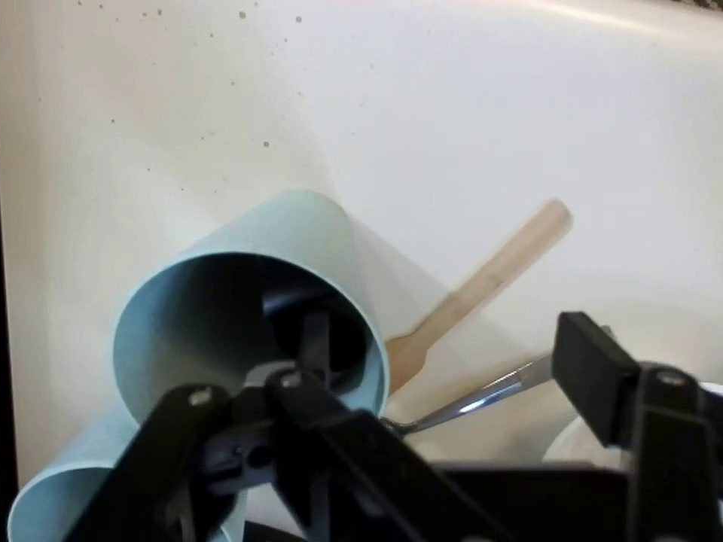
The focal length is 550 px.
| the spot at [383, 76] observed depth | 0.256 m |
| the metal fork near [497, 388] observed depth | 0.315 m |
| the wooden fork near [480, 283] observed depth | 0.293 m |
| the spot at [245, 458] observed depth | 0.113 m |
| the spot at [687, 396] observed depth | 0.117 m |
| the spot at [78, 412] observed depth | 0.350 m |
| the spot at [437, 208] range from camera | 0.279 m |
